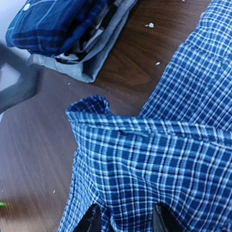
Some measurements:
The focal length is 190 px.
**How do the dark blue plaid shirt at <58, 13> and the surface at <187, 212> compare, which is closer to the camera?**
the surface at <187, 212>

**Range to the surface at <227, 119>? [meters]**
0.099 meters

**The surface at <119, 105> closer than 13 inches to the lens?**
yes

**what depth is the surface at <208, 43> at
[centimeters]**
11.8 centimeters

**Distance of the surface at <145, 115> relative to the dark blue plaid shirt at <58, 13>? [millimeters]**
132 millimeters

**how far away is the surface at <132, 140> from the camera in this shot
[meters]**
0.101 meters

